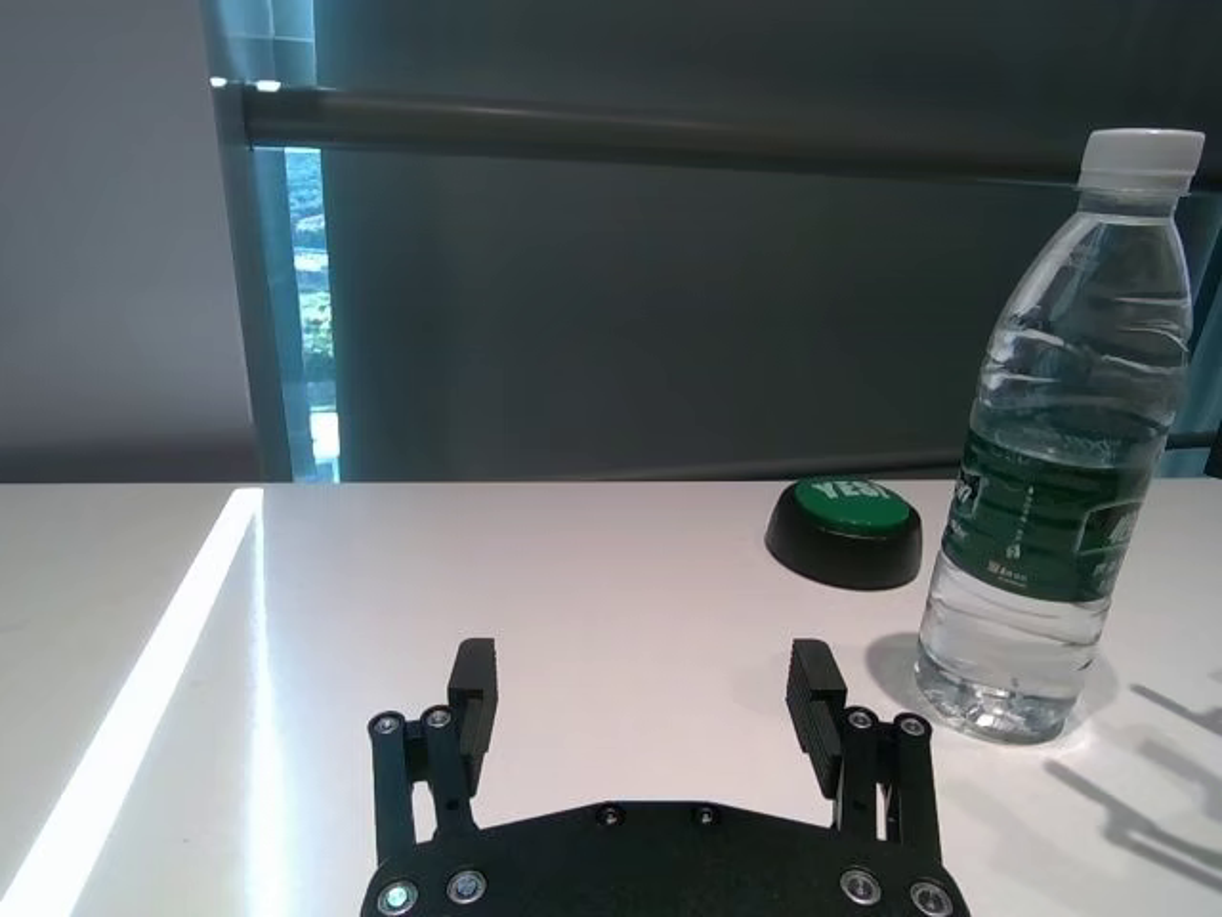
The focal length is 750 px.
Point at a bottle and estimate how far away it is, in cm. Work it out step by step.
Position in the image: (1083, 371)
Edges: (965, 730), (1165, 130)
Span in pixels = √((1165 − 965)² + (730 − 130)²) = 632 px
Physical span ≈ 22.5 cm
Depth = focal length × physical span ÷ span in pixels = 750 × 22.5 ÷ 632 = 26.7 cm
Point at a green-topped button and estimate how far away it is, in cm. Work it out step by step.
Position in the image: (846, 533)
Edges: (770, 523), (919, 542)
Span in pixels = √((919 − 770)² + (542 − 523)²) = 150 px
Physical span ≈ 8.0 cm
Depth = focal length × physical span ÷ span in pixels = 750 × 8.0 ÷ 150 = 40.0 cm
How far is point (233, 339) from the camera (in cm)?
49.6
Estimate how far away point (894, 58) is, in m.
0.93
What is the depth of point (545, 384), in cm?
97.9
